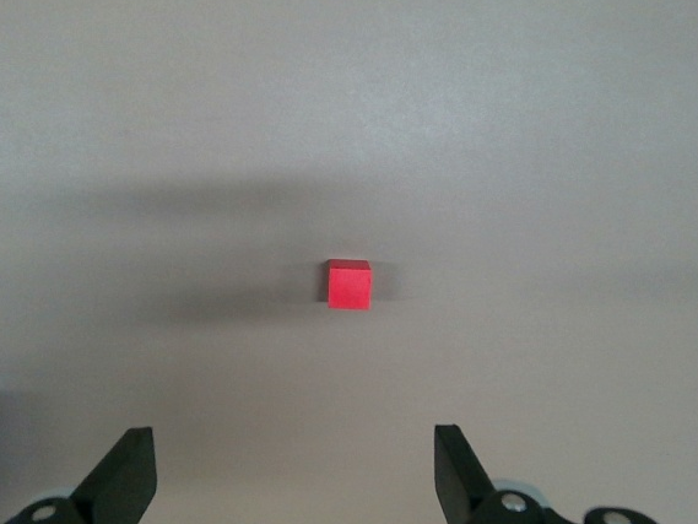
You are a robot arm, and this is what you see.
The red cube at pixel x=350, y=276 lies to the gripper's right.
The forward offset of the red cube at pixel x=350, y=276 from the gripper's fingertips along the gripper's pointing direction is 9.4 in.
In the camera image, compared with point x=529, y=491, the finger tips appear higher.
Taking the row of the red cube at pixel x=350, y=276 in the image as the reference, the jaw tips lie below it.
